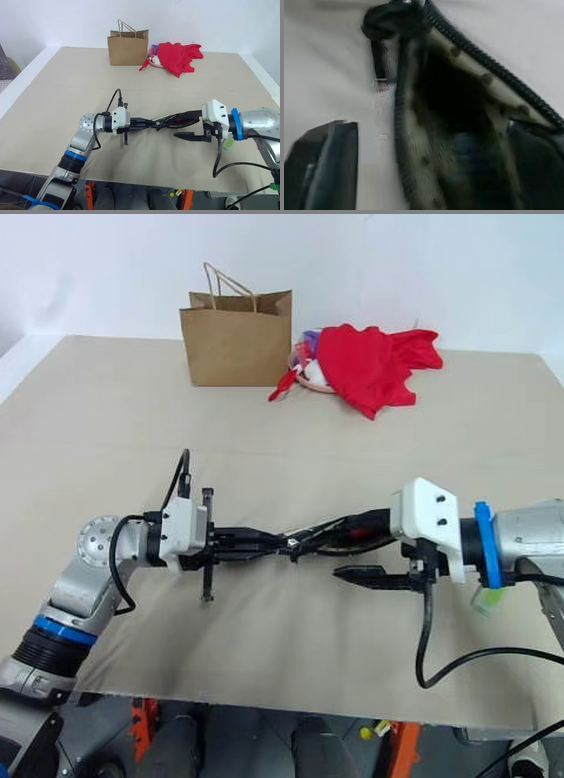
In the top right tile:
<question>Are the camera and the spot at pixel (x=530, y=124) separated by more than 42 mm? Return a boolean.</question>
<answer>True</answer>
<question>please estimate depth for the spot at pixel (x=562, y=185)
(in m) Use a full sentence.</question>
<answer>The depth of the spot at pixel (x=562, y=185) is 0.07 m.</answer>
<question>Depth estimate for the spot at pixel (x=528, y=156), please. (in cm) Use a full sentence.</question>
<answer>Looking through the camera, the spot at pixel (x=528, y=156) is about 9 cm away.</answer>
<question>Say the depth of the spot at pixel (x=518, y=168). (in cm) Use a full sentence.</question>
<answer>From the lens, the spot at pixel (x=518, y=168) is about 10 cm away.</answer>
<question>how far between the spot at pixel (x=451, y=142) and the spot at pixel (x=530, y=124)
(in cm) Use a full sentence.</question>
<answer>A straight line from the spot at pixel (x=451, y=142) to the spot at pixel (x=530, y=124) would be 8 cm long.</answer>
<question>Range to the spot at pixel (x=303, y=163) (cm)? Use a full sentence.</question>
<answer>Looking through the camera, the spot at pixel (x=303, y=163) is about 7 cm away.</answer>
